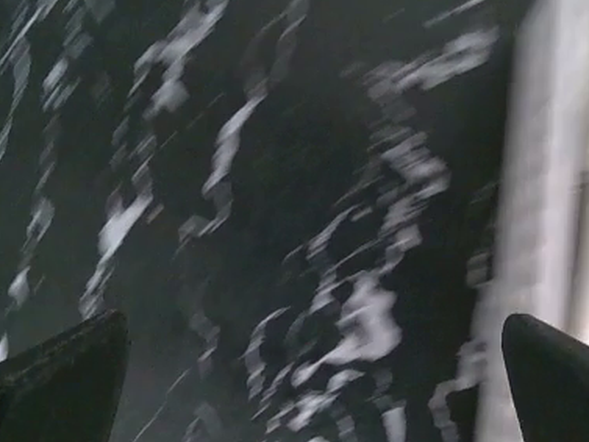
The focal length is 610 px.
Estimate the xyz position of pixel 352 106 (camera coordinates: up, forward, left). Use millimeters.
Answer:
(56, 307, -29)

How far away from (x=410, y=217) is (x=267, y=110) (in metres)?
0.088

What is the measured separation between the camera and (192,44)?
0.314 meters

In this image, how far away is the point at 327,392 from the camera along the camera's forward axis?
0.907ft

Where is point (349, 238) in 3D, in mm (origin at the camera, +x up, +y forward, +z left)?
(-8, 292, -26)

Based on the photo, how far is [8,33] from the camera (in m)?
0.316

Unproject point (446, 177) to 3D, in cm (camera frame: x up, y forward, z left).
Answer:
(2.1, 29.8, -7.4)

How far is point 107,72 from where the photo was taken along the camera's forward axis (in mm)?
311

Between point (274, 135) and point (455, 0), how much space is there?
0.119 metres

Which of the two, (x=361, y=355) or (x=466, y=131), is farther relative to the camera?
(x=466, y=131)

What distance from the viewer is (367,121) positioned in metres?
0.305

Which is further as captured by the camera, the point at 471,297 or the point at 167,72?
the point at 167,72

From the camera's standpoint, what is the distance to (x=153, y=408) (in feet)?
0.904

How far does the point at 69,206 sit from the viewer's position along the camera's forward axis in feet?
0.973

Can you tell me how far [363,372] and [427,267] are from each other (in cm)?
5.8

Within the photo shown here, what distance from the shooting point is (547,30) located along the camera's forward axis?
0.824 feet

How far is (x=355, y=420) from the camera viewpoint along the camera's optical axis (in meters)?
0.274

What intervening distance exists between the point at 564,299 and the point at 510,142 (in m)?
0.100

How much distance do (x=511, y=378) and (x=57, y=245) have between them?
0.734 ft

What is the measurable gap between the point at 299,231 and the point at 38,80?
5.92 inches
